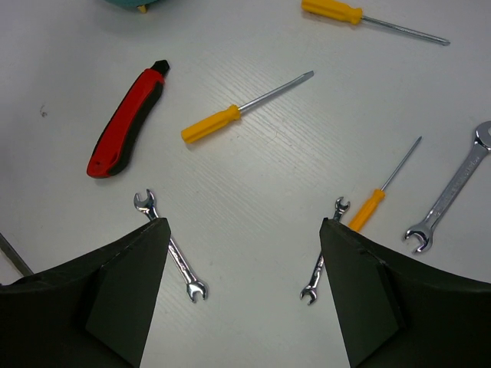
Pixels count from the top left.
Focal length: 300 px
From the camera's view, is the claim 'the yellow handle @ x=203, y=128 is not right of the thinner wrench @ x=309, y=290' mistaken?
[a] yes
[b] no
[b] no
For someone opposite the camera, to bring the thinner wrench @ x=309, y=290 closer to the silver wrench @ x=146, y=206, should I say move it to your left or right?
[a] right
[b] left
[a] right
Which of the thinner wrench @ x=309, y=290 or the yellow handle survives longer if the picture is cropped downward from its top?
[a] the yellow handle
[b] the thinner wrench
[b] the thinner wrench
